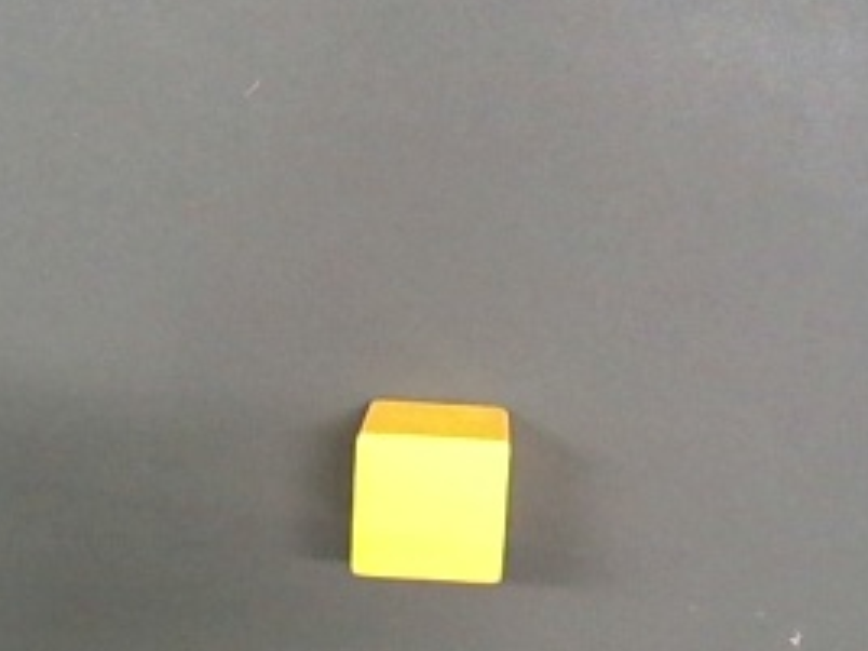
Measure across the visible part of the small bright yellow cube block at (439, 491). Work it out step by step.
Real size ≈ 5.0 cm
Endpoints: (353, 486), (505, 496)
Size in the image = √((505 − 353)² + (496 − 486)²) = 152 px
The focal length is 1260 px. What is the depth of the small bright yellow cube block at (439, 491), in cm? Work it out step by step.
Distance from the camera = focal length × real size / size in the image = 1260 × 5.0 / 152 = 41.4 cm
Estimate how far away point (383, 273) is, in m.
0.448
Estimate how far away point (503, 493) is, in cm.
41.5
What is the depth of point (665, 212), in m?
0.447
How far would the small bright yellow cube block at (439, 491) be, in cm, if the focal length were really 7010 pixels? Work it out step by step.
Distance from the camera = focal length × real size / size in the image = 7010 × 5.0 / 152 = 230.6 cm
